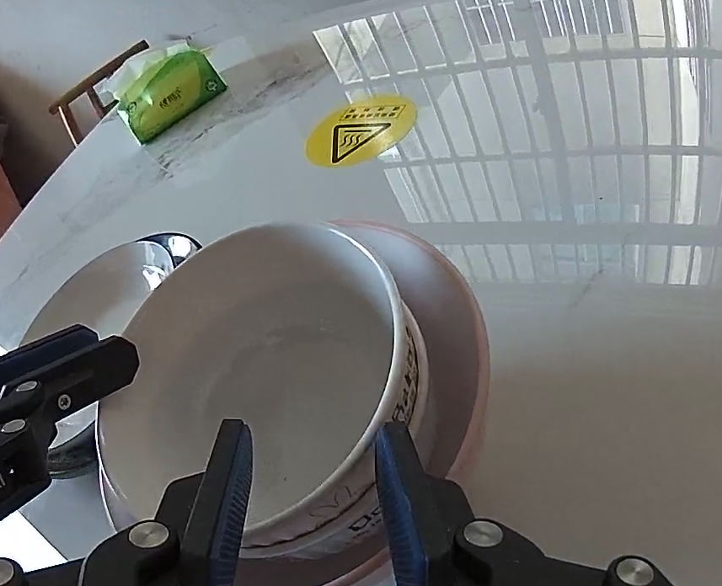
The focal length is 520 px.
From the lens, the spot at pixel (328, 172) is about 38.3 centimetres away.
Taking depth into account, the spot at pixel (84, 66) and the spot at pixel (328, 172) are 175.2 centimetres apart.
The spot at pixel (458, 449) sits 14.0 centimetres from the camera.
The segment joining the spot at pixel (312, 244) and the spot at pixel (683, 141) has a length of 24.7 centimetres.
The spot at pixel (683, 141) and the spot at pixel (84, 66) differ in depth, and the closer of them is the spot at pixel (683, 141).
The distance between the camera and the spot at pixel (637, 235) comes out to 24.3 centimetres.
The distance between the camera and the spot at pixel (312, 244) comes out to 18.0 centimetres.
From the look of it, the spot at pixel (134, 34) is 143.8 centimetres from the camera.
